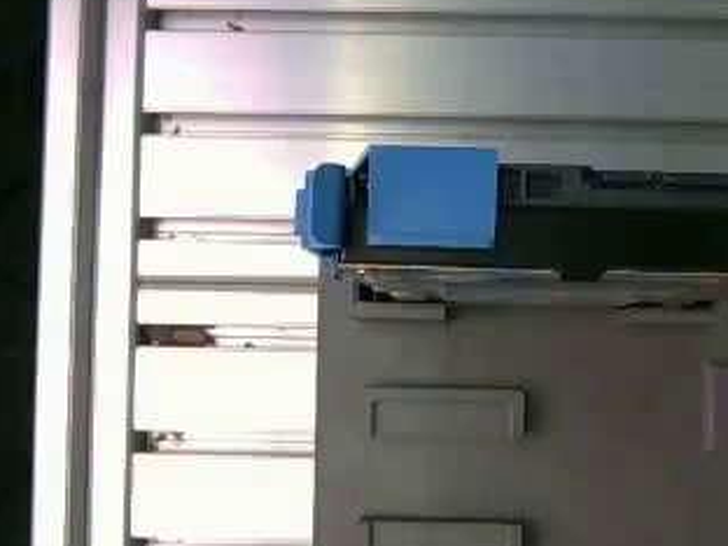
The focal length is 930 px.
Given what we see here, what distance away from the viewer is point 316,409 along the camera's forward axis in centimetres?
34.0

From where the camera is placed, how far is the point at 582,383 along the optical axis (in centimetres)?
32.8

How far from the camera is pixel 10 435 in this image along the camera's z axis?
120.8 cm

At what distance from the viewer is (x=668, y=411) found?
325mm

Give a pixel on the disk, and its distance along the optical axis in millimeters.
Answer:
[568,206], 189 millimeters

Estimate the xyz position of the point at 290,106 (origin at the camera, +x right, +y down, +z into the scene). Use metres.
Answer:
(-0.027, -0.063, 0.358)

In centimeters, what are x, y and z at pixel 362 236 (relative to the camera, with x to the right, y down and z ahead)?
(0.0, -0.7, 19.1)

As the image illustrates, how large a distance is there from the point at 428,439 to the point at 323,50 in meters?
0.151

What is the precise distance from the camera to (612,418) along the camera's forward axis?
12.85 inches

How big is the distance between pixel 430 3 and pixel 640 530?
21.1 centimetres

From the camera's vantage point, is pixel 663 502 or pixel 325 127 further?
pixel 325 127

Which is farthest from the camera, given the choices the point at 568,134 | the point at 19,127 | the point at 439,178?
the point at 19,127

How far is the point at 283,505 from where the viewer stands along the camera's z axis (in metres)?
0.347

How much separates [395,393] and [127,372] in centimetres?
10.4

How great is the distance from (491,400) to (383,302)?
0.055 meters

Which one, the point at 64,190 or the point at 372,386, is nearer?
the point at 372,386

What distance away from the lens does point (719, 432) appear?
1.039 feet

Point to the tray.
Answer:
[619, 509]

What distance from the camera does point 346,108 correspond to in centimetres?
35.5
